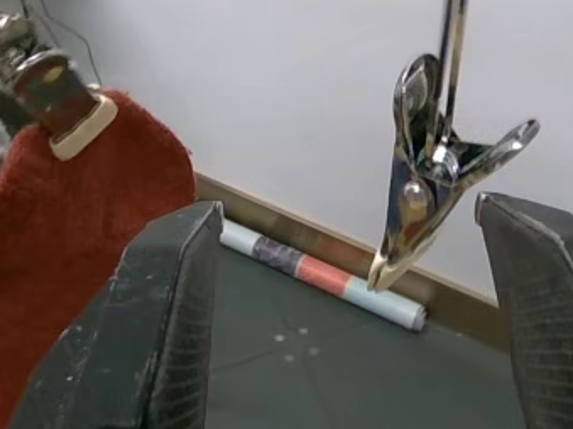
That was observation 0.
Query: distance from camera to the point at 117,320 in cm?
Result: 7.1cm
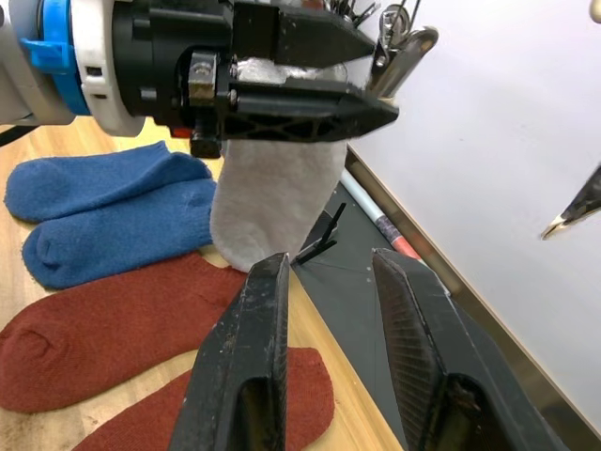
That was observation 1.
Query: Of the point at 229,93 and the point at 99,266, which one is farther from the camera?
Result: the point at 99,266
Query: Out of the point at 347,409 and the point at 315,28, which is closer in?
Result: the point at 315,28
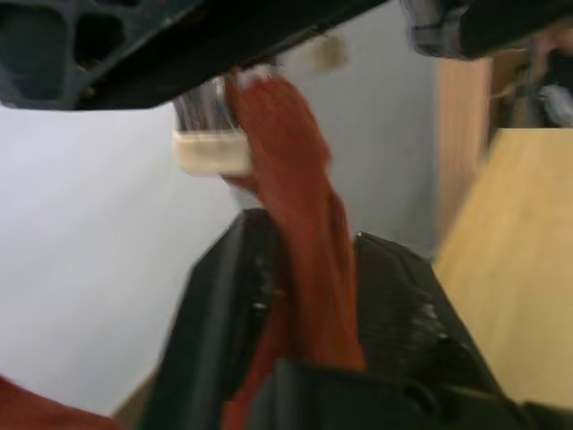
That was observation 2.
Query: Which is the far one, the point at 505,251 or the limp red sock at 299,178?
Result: the point at 505,251
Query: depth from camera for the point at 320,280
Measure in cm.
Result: 7.7cm
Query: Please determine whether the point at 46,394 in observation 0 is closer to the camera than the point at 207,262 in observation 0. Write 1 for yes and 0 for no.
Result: 1
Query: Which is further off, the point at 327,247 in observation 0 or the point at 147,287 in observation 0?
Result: the point at 327,247 in observation 0
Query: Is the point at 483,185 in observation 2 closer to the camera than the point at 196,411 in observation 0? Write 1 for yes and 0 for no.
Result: 0
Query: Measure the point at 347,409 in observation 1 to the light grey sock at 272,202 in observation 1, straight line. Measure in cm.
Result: 16.3cm
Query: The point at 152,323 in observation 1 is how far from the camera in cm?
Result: 27.2cm
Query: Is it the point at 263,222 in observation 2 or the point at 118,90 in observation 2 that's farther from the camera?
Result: the point at 263,222 in observation 2
